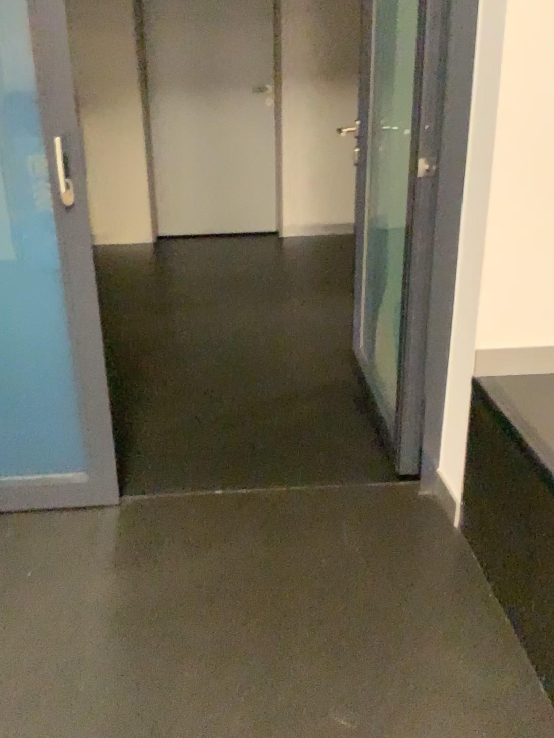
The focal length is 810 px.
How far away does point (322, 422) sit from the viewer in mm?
3112

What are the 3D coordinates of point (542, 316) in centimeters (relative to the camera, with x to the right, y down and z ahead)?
(70, -14, 218)

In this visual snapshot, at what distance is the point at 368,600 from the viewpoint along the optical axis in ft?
6.94

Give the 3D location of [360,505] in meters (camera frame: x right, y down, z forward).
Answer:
(0.26, 0.42, 2.53)

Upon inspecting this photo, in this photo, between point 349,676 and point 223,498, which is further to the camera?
point 223,498

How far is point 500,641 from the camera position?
1.97 meters

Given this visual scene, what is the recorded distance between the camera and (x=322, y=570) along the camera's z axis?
7.33ft

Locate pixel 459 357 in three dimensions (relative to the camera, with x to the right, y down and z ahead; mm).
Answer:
(490, -30, 2212)

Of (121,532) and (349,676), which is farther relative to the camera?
(121,532)

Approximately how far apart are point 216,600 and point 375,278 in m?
1.54

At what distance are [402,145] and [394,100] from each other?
0.53ft

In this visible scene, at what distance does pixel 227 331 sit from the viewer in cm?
410

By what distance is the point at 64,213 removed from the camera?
2.13 meters

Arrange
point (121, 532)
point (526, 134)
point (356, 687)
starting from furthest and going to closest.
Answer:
point (121, 532), point (526, 134), point (356, 687)

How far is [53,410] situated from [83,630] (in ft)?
2.31

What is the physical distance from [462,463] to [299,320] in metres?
2.10

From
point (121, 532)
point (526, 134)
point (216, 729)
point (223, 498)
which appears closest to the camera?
point (216, 729)

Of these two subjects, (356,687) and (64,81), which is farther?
(64,81)

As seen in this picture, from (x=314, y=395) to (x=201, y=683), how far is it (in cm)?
165

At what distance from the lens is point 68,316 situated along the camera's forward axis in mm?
2280

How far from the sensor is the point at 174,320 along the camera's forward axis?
426 cm

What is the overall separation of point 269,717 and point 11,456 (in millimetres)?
1297

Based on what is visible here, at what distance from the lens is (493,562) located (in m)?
2.13
